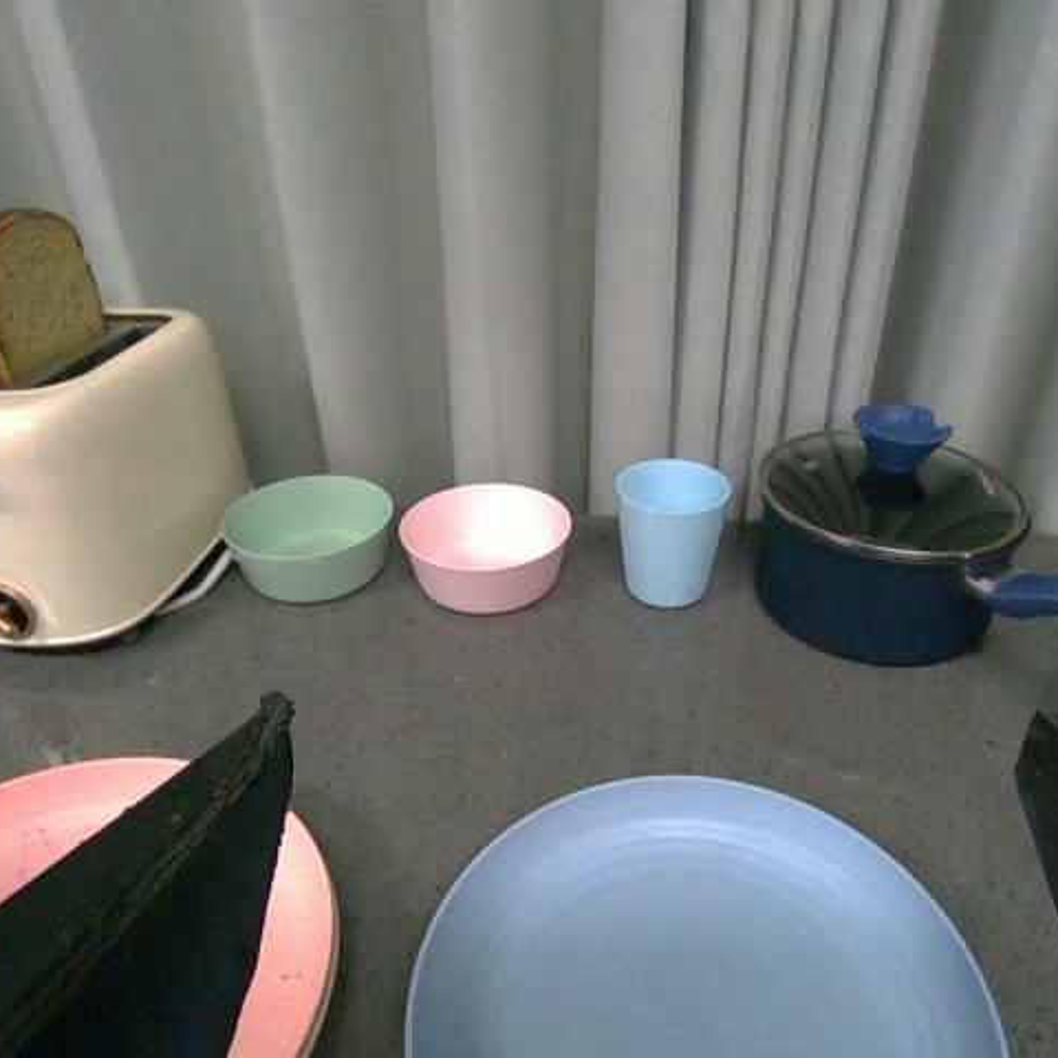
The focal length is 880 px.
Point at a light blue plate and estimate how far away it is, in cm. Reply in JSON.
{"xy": [699, 937], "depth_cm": 37.6}
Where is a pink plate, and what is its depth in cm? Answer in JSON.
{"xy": [5, 862], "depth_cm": 39.1}
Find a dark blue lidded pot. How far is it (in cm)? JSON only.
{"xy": [893, 543], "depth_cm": 50.2}
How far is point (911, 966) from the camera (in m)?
0.356
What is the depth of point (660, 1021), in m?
0.346
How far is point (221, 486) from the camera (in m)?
0.643
